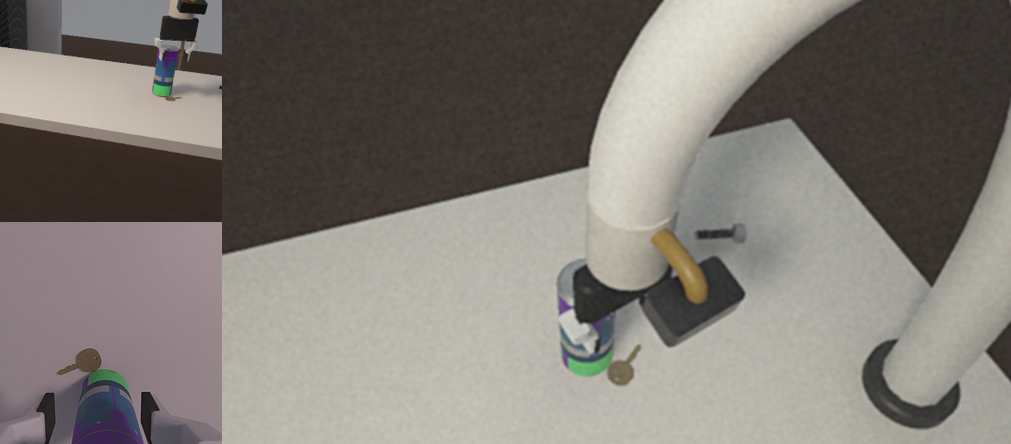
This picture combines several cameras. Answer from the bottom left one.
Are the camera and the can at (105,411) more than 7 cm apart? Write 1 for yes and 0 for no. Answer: 1
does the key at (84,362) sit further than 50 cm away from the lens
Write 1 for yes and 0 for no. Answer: 0
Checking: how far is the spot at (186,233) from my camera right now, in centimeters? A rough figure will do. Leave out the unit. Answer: 22
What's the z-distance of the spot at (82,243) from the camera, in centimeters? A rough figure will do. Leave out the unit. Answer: 22
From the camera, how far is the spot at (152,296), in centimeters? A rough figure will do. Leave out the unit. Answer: 24
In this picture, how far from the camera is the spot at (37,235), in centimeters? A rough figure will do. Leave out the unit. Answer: 22
